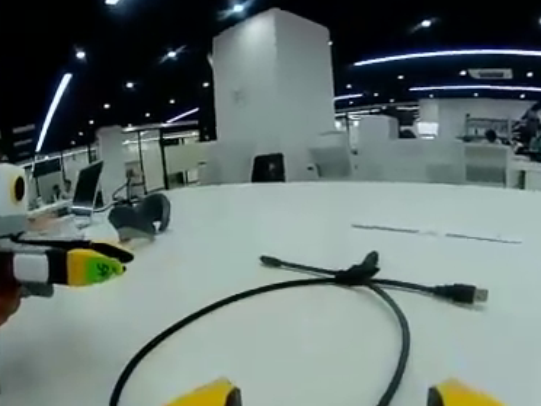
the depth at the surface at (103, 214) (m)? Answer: 1.256
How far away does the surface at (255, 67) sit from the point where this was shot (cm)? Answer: 305.7
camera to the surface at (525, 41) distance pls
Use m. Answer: 3.036
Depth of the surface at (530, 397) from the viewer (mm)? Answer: 102
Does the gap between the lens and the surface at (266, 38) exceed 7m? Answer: No
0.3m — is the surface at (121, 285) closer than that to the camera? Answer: No
